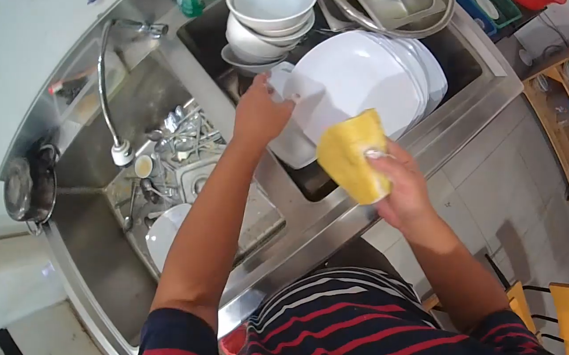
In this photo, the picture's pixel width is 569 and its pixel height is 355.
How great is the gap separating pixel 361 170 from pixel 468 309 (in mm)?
254

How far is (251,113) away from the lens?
0.372m

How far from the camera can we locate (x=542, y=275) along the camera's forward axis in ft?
3.909

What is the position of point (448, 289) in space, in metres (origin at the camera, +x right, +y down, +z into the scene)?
(0.222, 0.150, 0.299)

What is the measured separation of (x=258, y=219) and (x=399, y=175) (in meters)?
0.527

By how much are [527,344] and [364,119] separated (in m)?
0.311

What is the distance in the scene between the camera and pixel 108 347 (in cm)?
46.3

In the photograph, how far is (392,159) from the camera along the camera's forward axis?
0.285 m

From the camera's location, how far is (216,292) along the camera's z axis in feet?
1.068

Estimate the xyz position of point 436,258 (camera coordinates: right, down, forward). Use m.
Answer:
(0.197, 0.103, 0.302)

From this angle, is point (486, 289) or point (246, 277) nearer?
point (486, 289)

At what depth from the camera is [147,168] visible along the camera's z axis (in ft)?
2.588

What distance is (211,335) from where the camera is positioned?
11.41 inches

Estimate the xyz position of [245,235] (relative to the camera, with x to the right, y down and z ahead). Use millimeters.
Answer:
(-114, 165, 763)

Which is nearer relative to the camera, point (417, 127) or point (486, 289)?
point (486, 289)

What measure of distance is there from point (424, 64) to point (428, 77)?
33 millimetres

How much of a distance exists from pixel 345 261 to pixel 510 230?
1.371 metres

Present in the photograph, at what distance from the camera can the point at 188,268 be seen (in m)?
0.307

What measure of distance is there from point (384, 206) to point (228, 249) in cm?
21.0

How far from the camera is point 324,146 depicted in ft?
1.087
